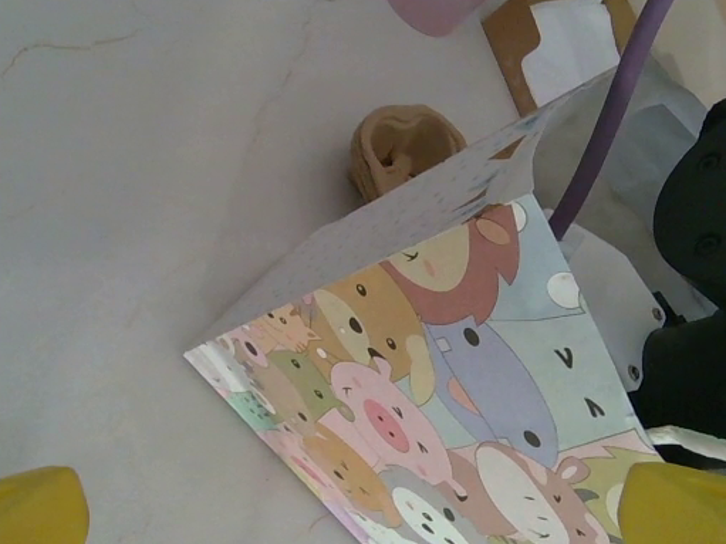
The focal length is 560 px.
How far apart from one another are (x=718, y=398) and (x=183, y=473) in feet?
0.920

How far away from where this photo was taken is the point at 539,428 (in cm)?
17.6

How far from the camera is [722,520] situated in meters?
0.070

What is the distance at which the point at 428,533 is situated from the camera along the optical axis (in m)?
0.281

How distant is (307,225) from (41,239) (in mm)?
181

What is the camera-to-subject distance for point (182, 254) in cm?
36.7

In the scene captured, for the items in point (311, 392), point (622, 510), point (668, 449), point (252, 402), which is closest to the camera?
point (622, 510)

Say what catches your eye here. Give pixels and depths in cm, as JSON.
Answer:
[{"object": "table", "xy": [103, 229], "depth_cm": 34.3}, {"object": "cartoon-print bag", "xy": [456, 415], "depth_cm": 19.9}]

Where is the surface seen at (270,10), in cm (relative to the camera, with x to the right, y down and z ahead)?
(-7.6, -21.5, 45.9)

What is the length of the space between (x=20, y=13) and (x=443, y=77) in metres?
0.364

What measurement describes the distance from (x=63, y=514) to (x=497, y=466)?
155 millimetres

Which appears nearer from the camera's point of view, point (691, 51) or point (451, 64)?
point (451, 64)

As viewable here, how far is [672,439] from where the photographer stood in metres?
0.201

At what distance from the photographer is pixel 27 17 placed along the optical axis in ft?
1.149

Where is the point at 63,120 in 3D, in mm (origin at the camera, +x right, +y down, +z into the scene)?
(-190, -96, 346)

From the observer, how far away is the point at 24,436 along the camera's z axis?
292 millimetres

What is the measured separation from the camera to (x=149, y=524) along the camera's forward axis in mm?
314

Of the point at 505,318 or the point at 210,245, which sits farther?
the point at 210,245
